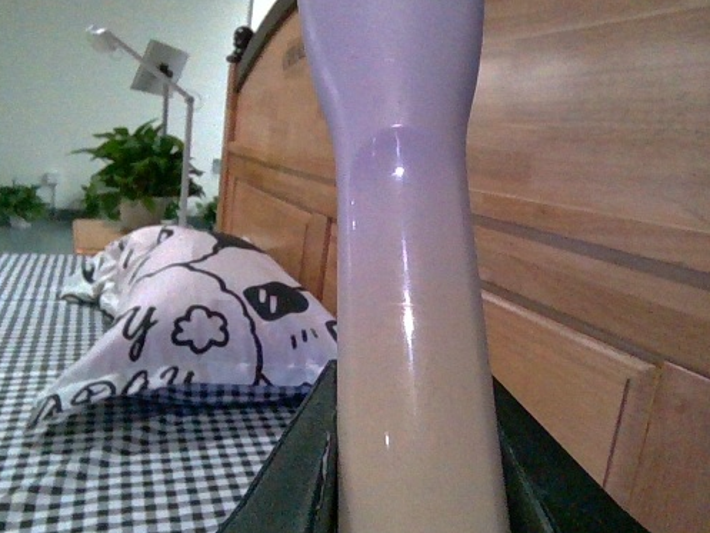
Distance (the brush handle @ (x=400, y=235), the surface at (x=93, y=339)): 0.95 m.
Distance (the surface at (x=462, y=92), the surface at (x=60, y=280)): 1.28 m.
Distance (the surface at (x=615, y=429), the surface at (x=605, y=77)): 0.28 m.
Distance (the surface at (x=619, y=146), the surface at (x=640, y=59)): 0.07 m.
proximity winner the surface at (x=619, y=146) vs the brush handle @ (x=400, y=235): The brush handle @ (x=400, y=235).
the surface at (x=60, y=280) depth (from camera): 1.21 m.
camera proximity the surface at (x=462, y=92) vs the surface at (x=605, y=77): The surface at (x=462, y=92).
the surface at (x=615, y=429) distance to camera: 0.43 m.
